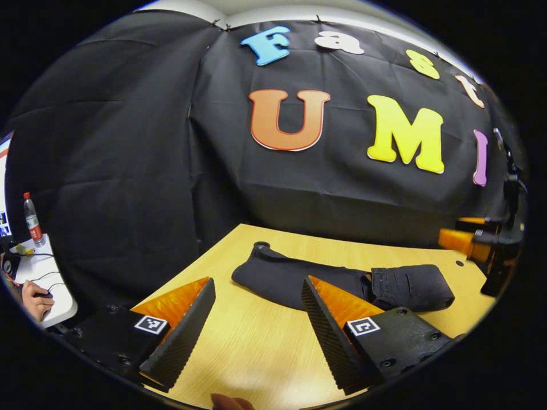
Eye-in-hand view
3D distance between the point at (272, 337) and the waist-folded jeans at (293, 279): 0.176 m
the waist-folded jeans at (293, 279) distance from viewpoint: 0.398 m
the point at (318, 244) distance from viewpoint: 0.648 m
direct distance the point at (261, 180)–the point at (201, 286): 0.656 m
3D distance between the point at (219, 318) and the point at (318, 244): 0.467 m
